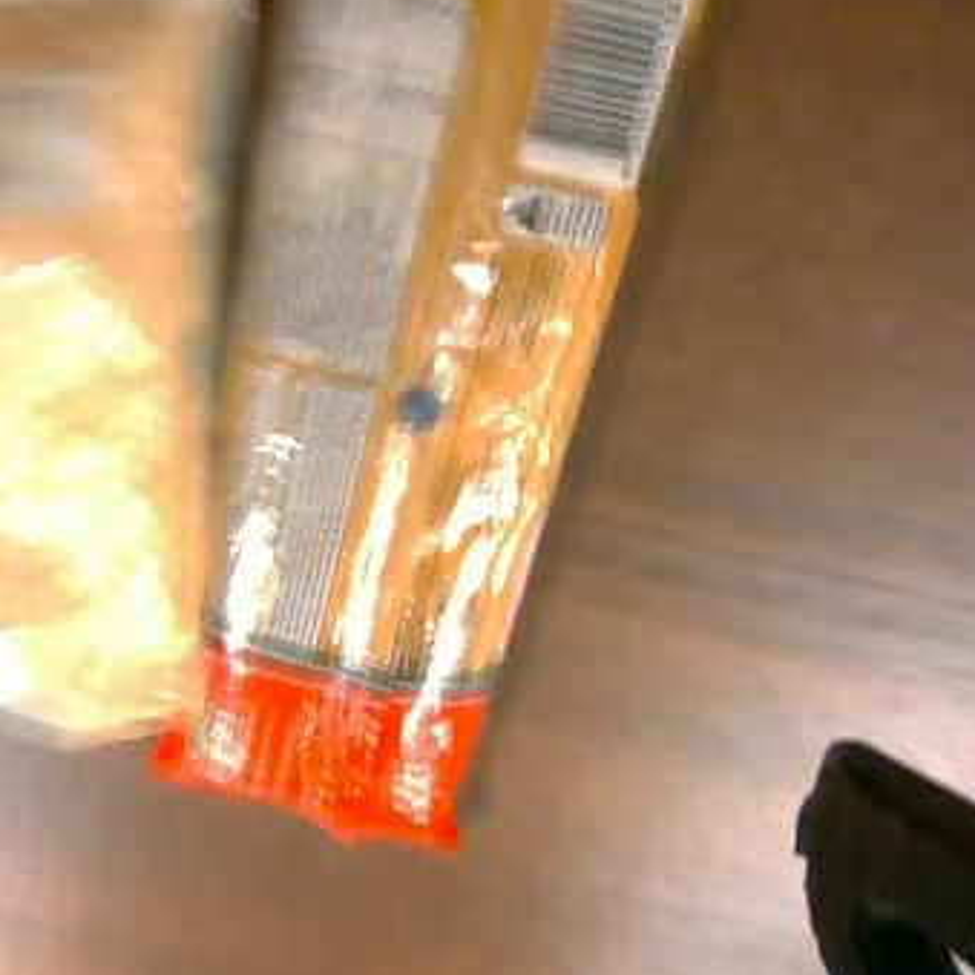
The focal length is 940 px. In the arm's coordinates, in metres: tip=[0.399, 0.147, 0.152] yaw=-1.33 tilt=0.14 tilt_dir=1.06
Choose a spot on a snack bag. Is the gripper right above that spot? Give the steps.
Snack bag: at (470, 67)
Where the gripper would land: (424, 413)
Gap right in the picture ≈ 0.008 m
Gap up in the picture ≈ 0.076 m
Picture right, in the arm's axes = (cos(yaw), sin(yaw)) = (cos(-1.33), sin(-1.33)) = (0.238, -0.971)
Picture up, in the arm's axes = (-sin(yaw), cos(yaw)) = (0.971, 0.238)
Move = gap right * picture right + gap up * picture up = 0.008 * (0.238, -0.971) + 0.076 * (0.971, 0.238) = (0.076, 0.010) m
Target = tip + move = (0.399, 0.147) + (0.076, 0.010) = (0.475, 0.157) m
Length of the move = sqrt(0.076^2 + 0.010^2) = 0.077 m
Lined up (within 0.02 m)? 0.077 >= 0.02, so no
